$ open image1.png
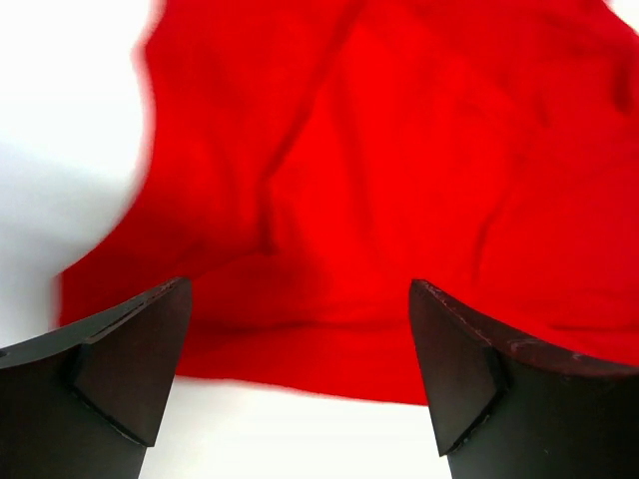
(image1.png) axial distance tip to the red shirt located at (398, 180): 11 cm.
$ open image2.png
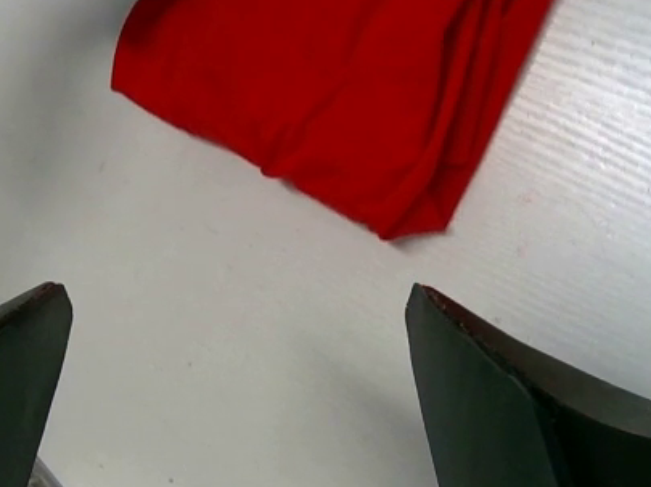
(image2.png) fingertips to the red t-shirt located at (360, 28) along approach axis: 17 cm.
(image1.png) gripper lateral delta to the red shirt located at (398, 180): Right: 6 cm.
